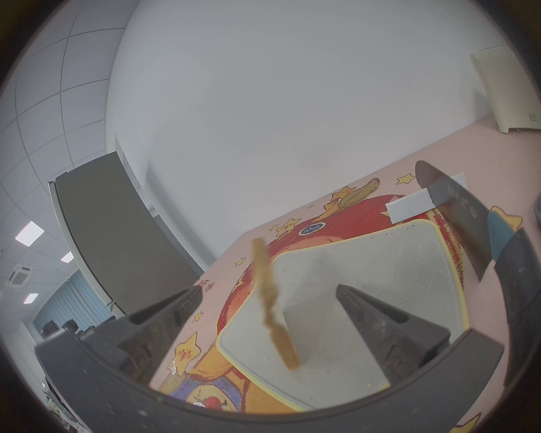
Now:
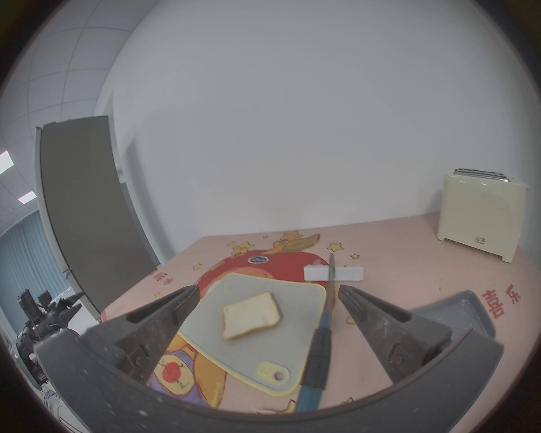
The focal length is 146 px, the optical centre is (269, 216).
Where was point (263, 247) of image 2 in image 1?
[313, 215]
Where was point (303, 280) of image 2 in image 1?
[390, 224]
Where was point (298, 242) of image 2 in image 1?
[355, 194]
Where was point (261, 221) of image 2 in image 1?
[300, 191]
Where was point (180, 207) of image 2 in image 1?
[211, 211]
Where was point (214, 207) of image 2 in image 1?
[244, 197]
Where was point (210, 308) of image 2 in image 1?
[261, 305]
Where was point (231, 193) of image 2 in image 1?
[258, 172]
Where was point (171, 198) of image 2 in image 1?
[200, 205]
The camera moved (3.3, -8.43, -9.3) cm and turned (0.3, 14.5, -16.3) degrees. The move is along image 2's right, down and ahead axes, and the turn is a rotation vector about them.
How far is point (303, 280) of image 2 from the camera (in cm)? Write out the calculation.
Same point in image 1: (390, 224)
Lens distortion: too large to triangulate
Estimated depth ≈ 28.9 cm
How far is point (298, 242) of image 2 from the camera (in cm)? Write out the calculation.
Same point in image 1: (355, 194)
Lens distortion: too large to triangulate
Estimated depth ≈ 44.6 cm
